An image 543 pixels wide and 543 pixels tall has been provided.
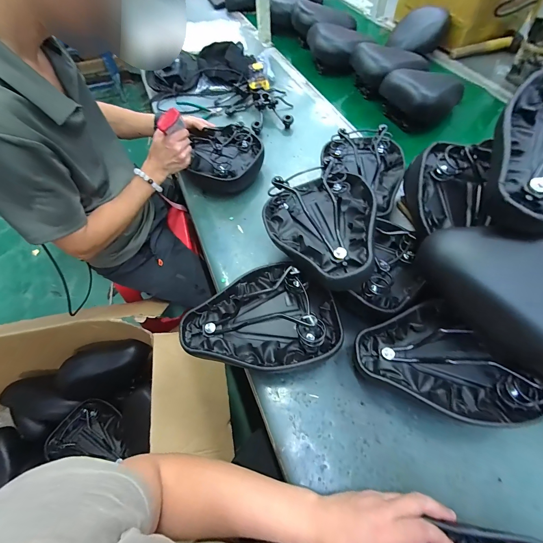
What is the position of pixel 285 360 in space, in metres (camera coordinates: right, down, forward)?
(0.023, 0.143, 0.459)

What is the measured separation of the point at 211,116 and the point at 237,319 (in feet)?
2.449

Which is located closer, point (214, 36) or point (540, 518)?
point (540, 518)

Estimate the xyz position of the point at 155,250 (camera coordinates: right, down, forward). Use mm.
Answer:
(-339, -62, 833)

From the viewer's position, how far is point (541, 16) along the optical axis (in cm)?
84.3

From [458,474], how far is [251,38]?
1549 mm

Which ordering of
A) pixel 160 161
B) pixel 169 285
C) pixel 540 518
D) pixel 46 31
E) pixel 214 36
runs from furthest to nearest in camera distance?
pixel 214 36 → pixel 169 285 → pixel 160 161 → pixel 46 31 → pixel 540 518

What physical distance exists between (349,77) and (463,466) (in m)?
1.182

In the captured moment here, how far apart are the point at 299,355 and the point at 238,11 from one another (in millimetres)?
1748

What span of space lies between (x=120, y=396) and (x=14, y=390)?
0.343m

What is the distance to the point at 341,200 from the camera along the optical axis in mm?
498

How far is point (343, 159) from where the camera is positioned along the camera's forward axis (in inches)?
28.03

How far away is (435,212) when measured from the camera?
46.3 centimetres

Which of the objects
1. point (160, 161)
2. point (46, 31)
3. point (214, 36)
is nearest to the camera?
point (46, 31)

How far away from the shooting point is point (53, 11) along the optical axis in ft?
1.647

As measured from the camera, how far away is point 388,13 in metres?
1.305

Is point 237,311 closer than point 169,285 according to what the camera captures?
Yes

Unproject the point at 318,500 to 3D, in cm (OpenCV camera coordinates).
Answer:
(6.0, 29.5, 36.8)

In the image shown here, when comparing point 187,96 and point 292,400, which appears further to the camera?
point 187,96

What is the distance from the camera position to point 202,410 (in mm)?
712

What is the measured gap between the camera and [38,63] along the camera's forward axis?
1.668ft

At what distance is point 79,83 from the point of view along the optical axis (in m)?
0.598

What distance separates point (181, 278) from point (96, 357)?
0.353 m
